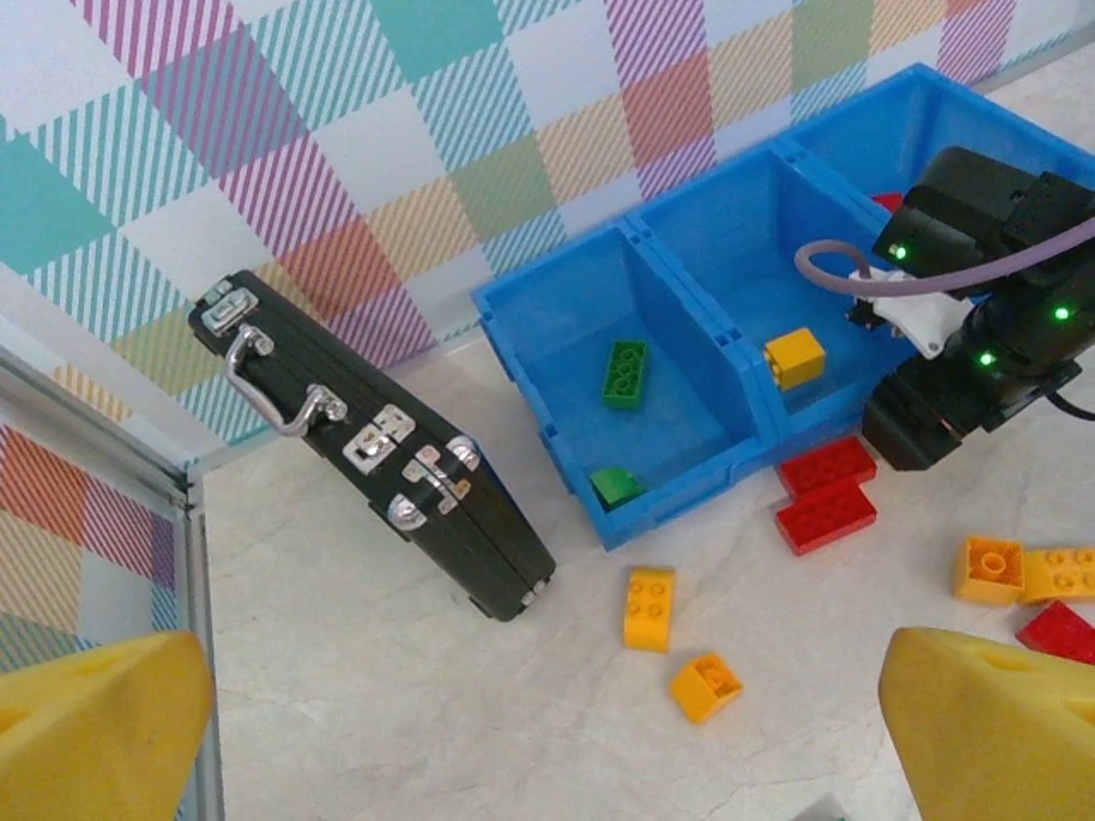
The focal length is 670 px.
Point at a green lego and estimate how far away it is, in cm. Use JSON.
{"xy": [625, 377], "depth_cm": 60.6}
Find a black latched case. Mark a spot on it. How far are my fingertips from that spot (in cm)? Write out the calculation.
Where the fingertips would meet: pixel (543, 666), depth ≈ 9.3 cm
Black latched case: pixel (420, 471), depth ≈ 37.2 cm
Forward = object depth − fingertip depth = 37.2 − 9.3 = 27.9 cm
Right of the fingertips ≈ -6.6 cm
Down from the fingertips ≈ -0.3 cm
Straight-line distance = √(forward² + right² + down²) = √(27.9² + (-6.6)² + (-0.3)²) = 28.7 cm
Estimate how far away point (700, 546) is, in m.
0.529
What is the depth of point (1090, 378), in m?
0.520
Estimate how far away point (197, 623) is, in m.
0.637
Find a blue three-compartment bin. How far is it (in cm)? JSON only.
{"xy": [659, 269], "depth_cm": 54.8}
